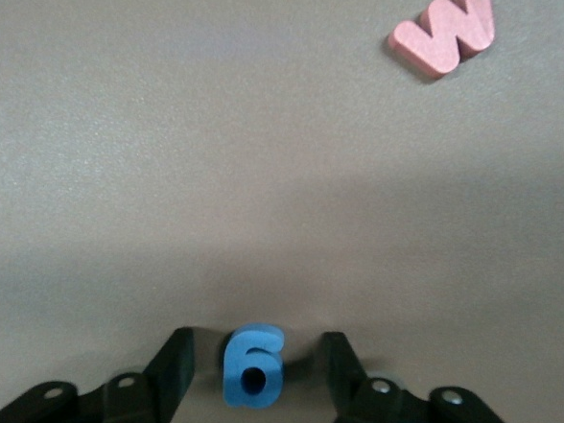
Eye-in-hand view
Q1. Determine the distance from pixel (238, 372) to pixel (59, 118). (Unit: millimeters) Digits only.
A1. 120

Q2. Is pixel (59, 118) more than 350 mm from where the picture was taken?
A2. no

Q3. Pixel (189, 174): less than 60 mm from camera?
A3. no

